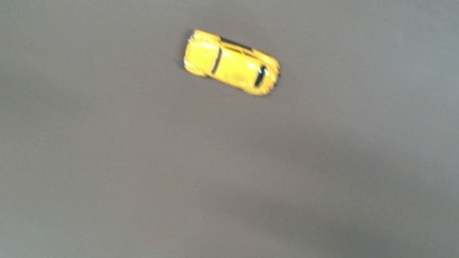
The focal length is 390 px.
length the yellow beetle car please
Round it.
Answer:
About 4 in
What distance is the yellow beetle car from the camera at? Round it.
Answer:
About 16 in
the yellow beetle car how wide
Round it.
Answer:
About 2 in
